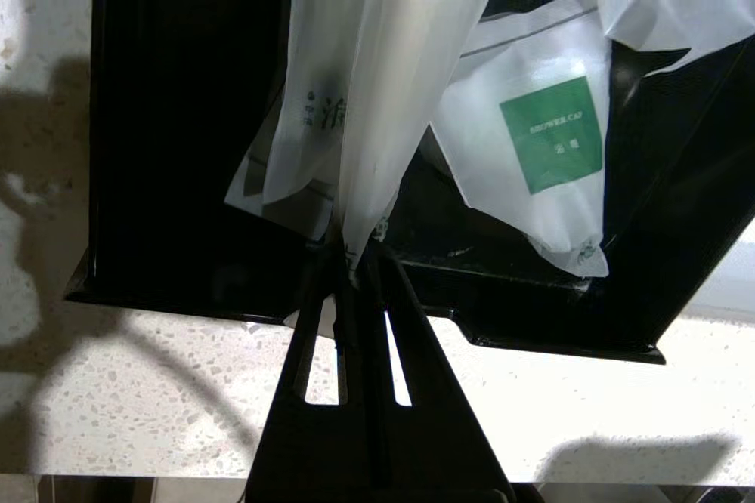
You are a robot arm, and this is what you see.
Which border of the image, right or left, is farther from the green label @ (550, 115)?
left
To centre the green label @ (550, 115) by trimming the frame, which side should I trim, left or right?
left
